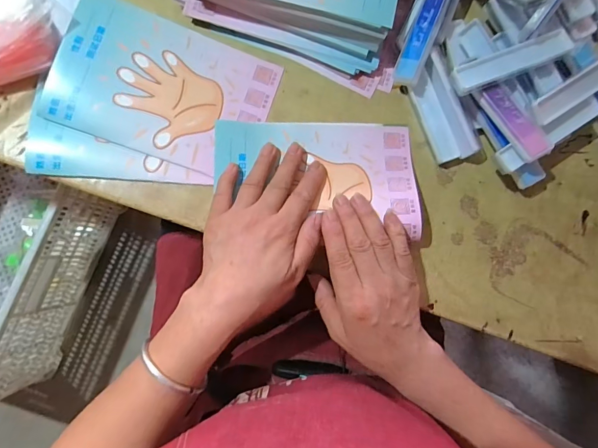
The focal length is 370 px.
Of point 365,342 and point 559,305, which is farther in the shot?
point 559,305

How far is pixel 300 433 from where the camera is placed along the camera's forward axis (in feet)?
0.933

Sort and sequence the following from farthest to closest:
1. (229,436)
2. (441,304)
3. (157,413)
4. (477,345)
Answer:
1. (477,345)
2. (441,304)
3. (157,413)
4. (229,436)

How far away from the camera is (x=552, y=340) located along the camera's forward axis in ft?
1.295

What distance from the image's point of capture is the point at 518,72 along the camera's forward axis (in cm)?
36.8

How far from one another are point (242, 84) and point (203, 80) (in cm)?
4.0

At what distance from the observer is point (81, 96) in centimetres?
38.8

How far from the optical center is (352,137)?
408 mm

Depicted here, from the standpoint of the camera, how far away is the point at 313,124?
41.1cm

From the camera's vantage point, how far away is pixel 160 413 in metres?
0.321

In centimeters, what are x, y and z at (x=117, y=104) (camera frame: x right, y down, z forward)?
(-18.2, -12.1, 38.8)

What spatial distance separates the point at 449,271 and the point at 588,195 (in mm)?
191

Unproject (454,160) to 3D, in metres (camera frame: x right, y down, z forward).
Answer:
(0.175, -0.071, 0.409)

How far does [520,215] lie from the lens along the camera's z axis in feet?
1.331

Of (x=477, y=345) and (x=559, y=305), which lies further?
(x=477, y=345)

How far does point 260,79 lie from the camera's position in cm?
41.0

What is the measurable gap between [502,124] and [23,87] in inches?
19.58

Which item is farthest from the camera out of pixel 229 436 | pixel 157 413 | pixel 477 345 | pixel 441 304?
pixel 477 345

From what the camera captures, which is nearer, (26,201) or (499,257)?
(499,257)

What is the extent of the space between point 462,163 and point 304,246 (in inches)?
8.17

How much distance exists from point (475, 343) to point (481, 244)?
0.875 meters

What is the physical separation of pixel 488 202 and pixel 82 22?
0.464 m

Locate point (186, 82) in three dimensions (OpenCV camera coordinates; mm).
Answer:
(-117, -149, 400)
